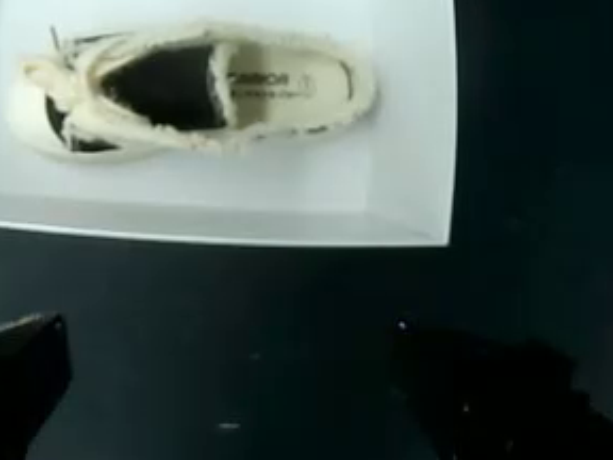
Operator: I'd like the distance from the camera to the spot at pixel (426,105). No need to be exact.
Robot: It's 24 centimetres away.
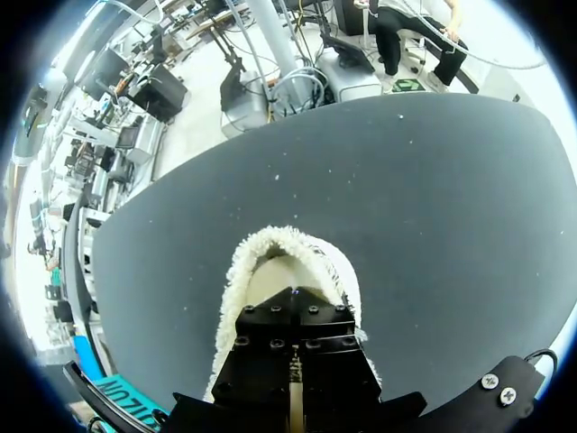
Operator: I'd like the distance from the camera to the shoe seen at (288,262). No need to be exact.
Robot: It's 10 centimetres away.
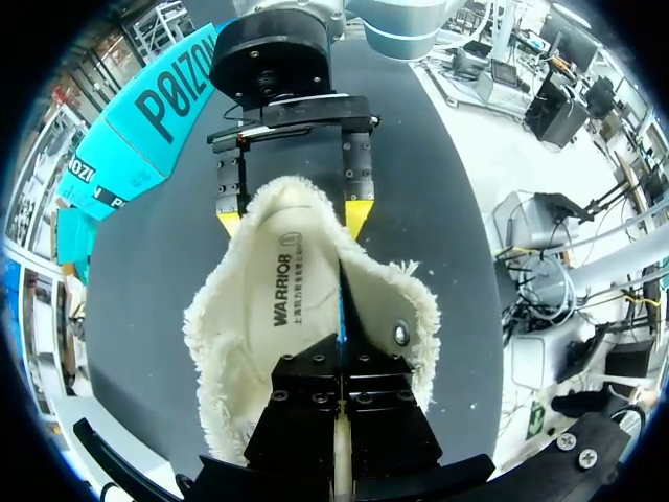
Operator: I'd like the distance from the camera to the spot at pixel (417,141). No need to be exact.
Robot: It's 21 centimetres away.
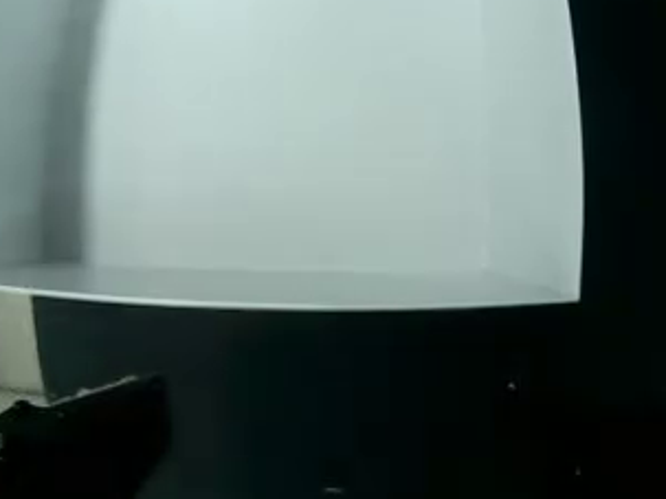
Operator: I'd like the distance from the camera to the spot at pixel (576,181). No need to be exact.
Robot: It's 21 centimetres away.
